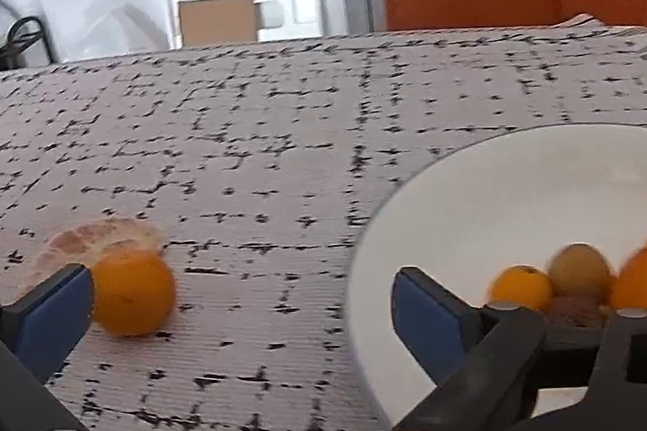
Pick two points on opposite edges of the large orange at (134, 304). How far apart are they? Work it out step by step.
Physical size ~ 3.6 cm
Edges: (131, 249), (136, 336)
Apparent size = sqrt((136 - 131)**2 + (336 - 249)**2) = 87 px
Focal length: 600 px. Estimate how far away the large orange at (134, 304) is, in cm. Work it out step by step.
Distance = focal length * physical size / apparent size = 600 * 3.6 / 87 = 24.8 cm
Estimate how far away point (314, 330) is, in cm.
22.8
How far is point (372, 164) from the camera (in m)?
0.325
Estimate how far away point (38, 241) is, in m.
0.314
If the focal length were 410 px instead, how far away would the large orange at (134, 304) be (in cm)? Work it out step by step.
Distance = focal length * physical size / apparent size = 410 * 3.6 / 87 = 17.0 cm
